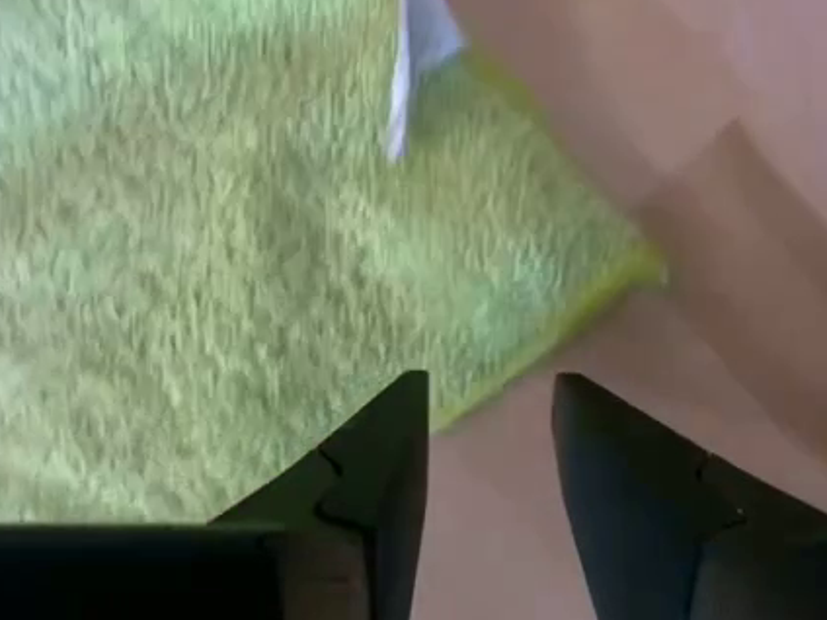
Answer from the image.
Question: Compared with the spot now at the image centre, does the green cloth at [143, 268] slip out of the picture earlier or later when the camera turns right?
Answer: earlier

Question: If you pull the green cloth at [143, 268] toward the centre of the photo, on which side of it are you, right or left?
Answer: right

